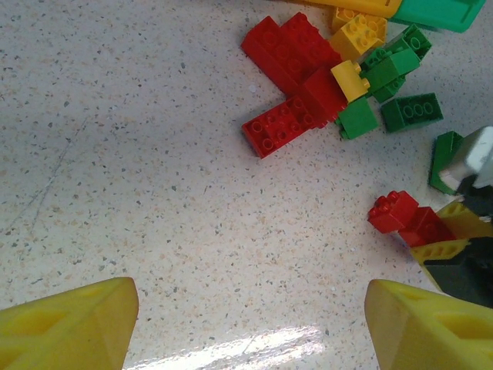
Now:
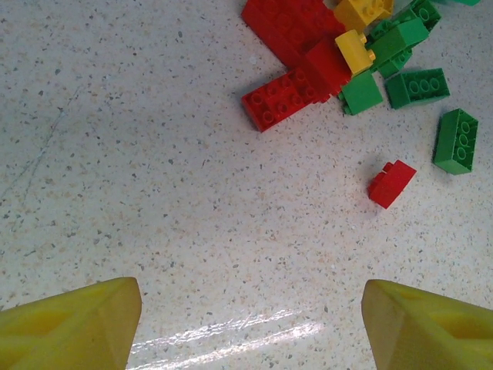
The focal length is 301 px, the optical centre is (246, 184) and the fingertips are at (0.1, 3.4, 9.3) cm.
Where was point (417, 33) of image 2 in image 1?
[409, 63]
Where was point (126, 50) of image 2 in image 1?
[132, 82]
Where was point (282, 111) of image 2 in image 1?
[281, 137]
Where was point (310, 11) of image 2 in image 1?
[306, 41]
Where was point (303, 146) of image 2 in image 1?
[301, 170]
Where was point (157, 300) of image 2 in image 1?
[160, 325]
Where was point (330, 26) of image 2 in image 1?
[326, 56]
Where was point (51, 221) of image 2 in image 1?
[57, 249]
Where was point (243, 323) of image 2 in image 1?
[245, 347]
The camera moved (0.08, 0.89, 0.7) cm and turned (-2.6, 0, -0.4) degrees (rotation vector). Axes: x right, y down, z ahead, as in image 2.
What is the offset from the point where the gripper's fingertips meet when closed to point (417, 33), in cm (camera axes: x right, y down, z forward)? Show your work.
Match in image 1: (409, 63)
Lens distortion: small
Corrected for the turn = (409, 63) rotated by (2.6, 0, 0.4) degrees = (413, 48)
Parallax in y = 48 − 33 = 15 px
Pixels from centre = 48 − 184 = -136 px
Depth = (focal length × move down − pixels from centre × move ahead) / parallax = (301 × 0.89 − (-136) × 0.7) / 15 = (267.89 − (-95.2)) / 15 = 363.09 / 15 = 24.2 cm
Right of the camera ≈ 14.0 cm
Down from the camera ≈ -12.3 cm
Offset = (right, down, depth) − fingertips = (14.0, -12.3, 24.2) − (0.1, 3.4, 9.3) = (13.9, -15.7, 14.9) cm
Between the fingers? no
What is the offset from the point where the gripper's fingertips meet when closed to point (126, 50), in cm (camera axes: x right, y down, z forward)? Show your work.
Match in image 1: (132, 82)
Lens distortion: small
Corrected for the turn = (132, 82) rotated by (2.6, 0, 0.4) degrees = (131, 66)
Parallax in y = 66 − 50 = 16 px
Pixels from centre = 66 − 184 = -118 px
Depth = (focal length × move down − pixels from centre × move ahead) / parallax = (301 × 0.89 − (-118) × 0.7) / 16 = (267.89 − (-82.6)) / 16 = 350.49 / 16 = 21.9 cm
Right of the camera ≈ -8.8 cm
Down from the camera ≈ -9.9 cm
Offset = (right, down, depth) − fingertips = (-8.8, -9.9, 21.9) − (0.1, 3.4, 9.3) = (-8.9, -13.3, 12.6) cm
Between the fingers? no
